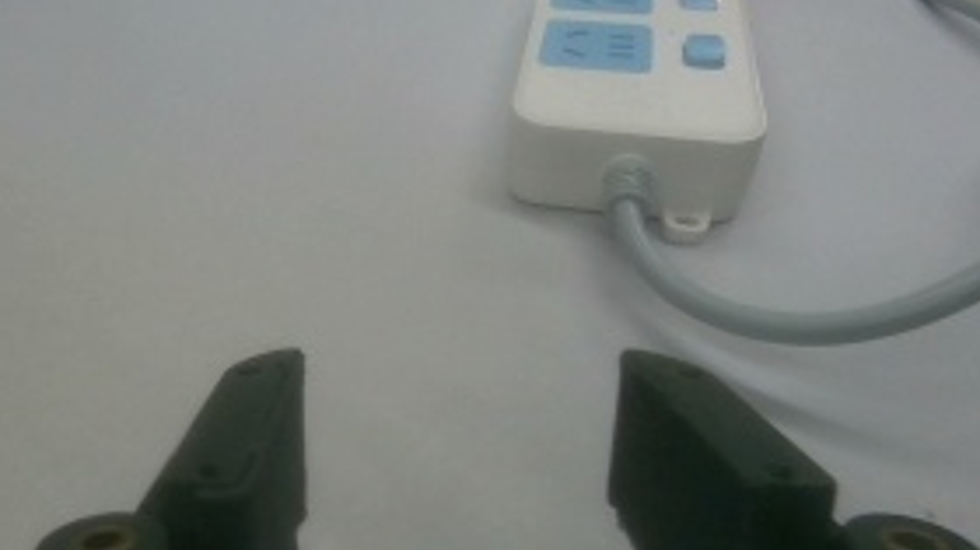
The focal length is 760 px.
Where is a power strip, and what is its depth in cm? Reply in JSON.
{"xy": [635, 85], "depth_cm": 22.3}
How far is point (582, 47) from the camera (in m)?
0.24
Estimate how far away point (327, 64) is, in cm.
30.0
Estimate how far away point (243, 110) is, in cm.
27.8
